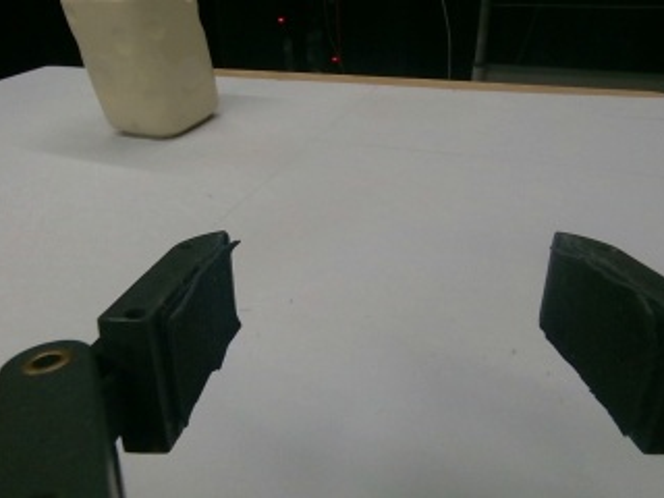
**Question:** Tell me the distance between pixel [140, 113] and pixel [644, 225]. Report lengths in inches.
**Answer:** 14.4 inches

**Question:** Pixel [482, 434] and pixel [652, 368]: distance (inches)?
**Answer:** 3.6 inches

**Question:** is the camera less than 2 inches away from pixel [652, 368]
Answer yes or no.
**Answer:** no

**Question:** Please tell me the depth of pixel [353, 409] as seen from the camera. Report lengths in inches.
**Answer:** 6.3 inches

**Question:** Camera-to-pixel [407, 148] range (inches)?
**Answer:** 13.1 inches

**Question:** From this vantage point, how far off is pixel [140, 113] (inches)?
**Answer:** 14.7 inches

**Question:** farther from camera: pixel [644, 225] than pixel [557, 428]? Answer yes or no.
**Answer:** yes

